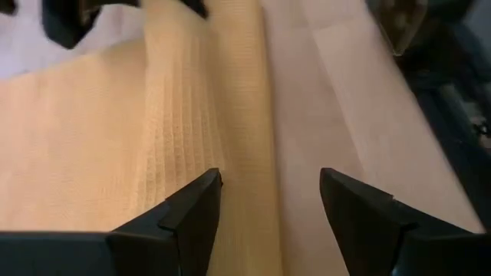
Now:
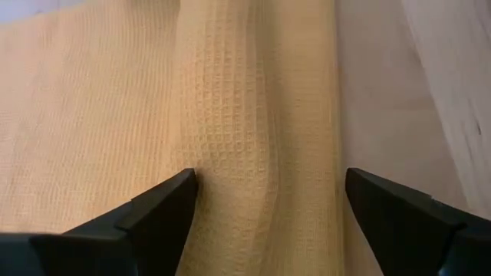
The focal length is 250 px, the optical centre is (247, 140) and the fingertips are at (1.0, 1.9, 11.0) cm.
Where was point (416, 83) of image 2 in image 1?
[331, 108]
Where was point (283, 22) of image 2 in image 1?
[227, 71]
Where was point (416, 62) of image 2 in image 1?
[330, 93]
